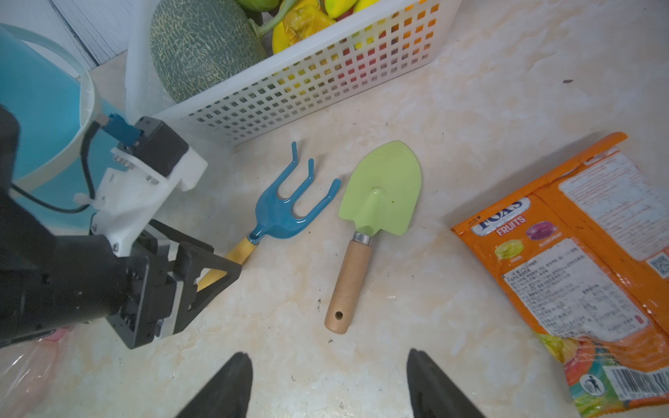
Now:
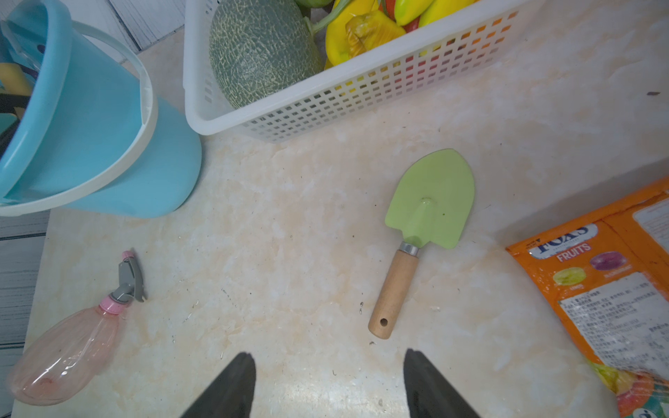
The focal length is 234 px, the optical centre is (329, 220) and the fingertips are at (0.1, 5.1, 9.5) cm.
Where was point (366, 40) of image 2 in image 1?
[302, 34]
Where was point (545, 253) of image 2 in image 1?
[486, 229]
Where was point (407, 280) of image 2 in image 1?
[360, 270]
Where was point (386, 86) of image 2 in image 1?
[331, 82]
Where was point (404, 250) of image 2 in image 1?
[356, 240]
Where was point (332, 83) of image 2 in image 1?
[270, 72]
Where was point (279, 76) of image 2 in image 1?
[222, 72]
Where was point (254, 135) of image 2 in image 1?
[205, 136]
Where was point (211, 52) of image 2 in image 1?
[151, 49]
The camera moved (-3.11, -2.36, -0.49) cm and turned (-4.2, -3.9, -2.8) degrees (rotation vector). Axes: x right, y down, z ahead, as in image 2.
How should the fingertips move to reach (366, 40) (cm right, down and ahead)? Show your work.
Match in image 1: (302, 34)
Lens distortion: small
Without the rotation = (302, 34) rotated by (4.2, 3.9, 2.8) degrees = (327, 4)
Shift in x = 327 − 366 = -39 px
Pixels from centre = 327 − 329 = -2 px
Depth = (focal length × move right − pixels from centre × move ahead) / shift = (234 × (-3.11) − (-2) × (-0.49)) / (-39) = (-727.74 − 0.98) / (-39) = -728.72 / (-39) = 18.7 cm
Right of the camera ≈ 3.0 cm
Down from the camera ≈ -13.4 cm
From the fingertips = (right, down, depth) − fingertips = (3.0, -13.4, 18.7) − (0.1, 5.1, 9.5) = (2.9, -18.5, 9.2) cm
Would closing now pinch that exact spot? no
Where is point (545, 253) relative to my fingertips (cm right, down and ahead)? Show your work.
Match in image 1: (486, 229)
Lens distortion: small
Without the rotation = (486, 229) rotated by (4.2, 3.9, 2.8) degrees = (510, 220)
Shift in x = 510 − 545 = -35 px
Pixels from centre = 510 − 329 = 181 px
Depth = (focal length × move right − pixels from centre × move ahead) / shift = (234 × (-3.11) − 181 × (-0.49)) / (-35) = (-727.74 − (-88.69)) / (-35) = -639.05 / (-35) = 18.3 cm
Right of the camera ≈ 16.9 cm
Down from the camera ≈ 2.3 cm
From the fingertips = (right, down, depth) − fingertips = (16.9, 2.3, 18.3) − (0.1, 5.1, 9.5) = (16.8, -2.8, 8.8) cm
Would closing now pinch that exact spot? no
